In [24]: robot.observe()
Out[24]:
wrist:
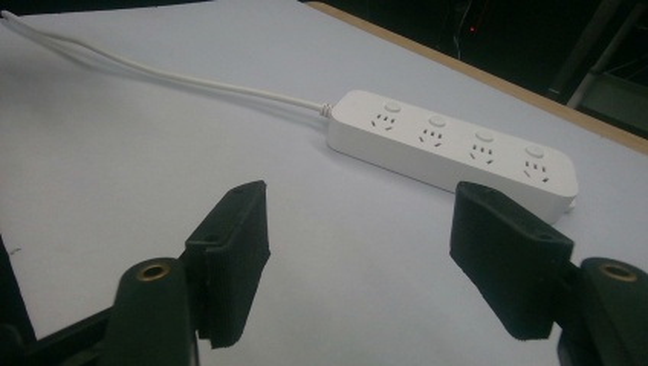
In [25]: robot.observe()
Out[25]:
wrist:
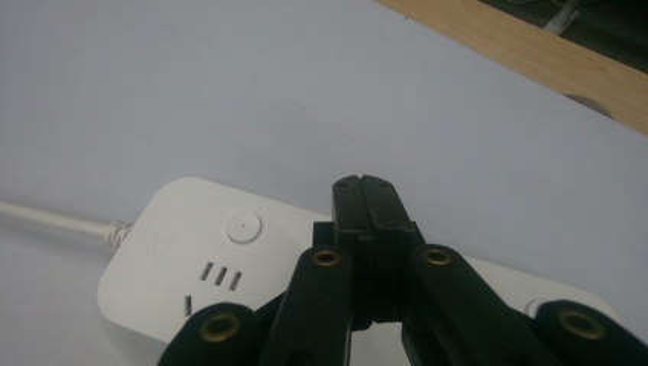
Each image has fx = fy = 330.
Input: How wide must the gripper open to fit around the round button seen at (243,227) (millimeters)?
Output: 14
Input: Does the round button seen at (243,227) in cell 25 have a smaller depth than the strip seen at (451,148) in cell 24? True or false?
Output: true
